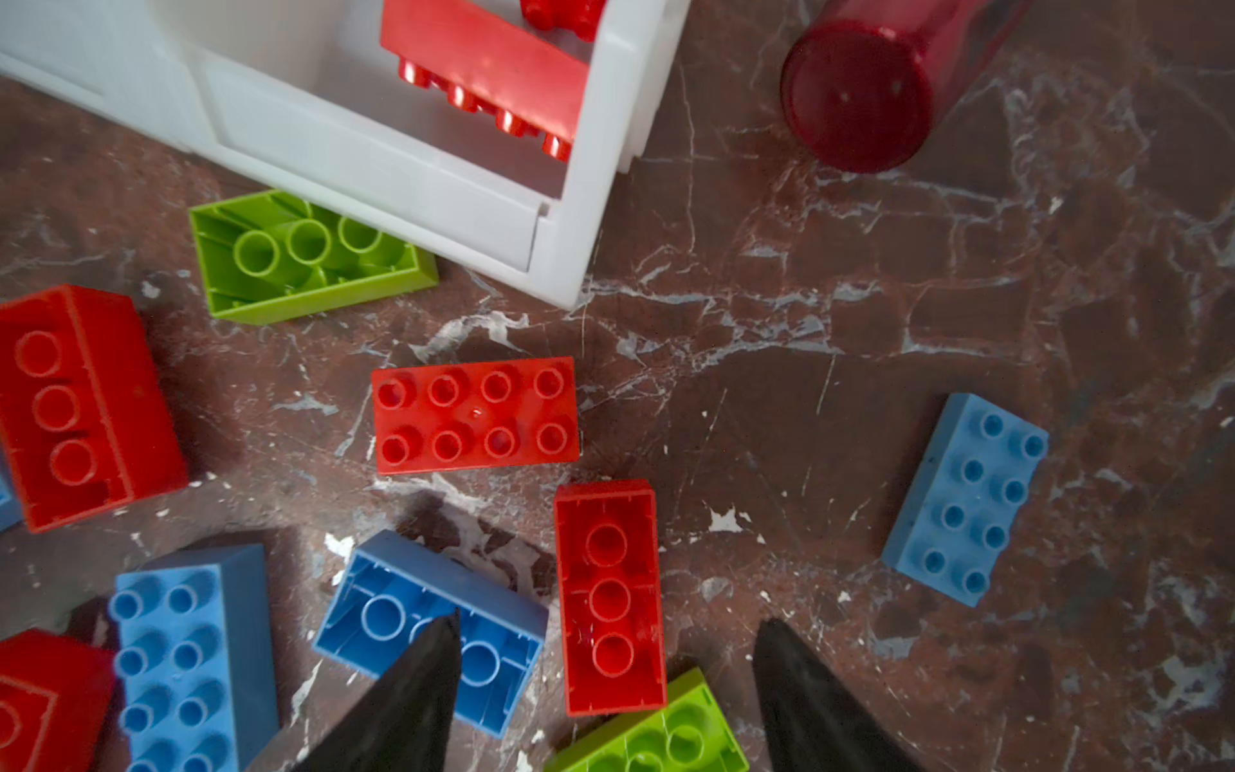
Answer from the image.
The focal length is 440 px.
Input: Sorting detections by x ascending, would the blue lego at column 967, row 496 come after or before an object sitting exactly at the image centre?
Output: after
Input: Which of the blue lego at column 967, row 496 or the red lego at column 602, row 513 would come nearer the other if slid leftward in the camera's view?
Output: the blue lego
Input: With the gripper at the image centre, which of its sides is less likely to bump the lime green lego at column 289, row 261, left or right?
Output: right
Input: If this photo were rotated 90 degrees clockwise, would the lime green lego at column 289, row 261 be below or above the red lego at column 602, row 513?
Output: above
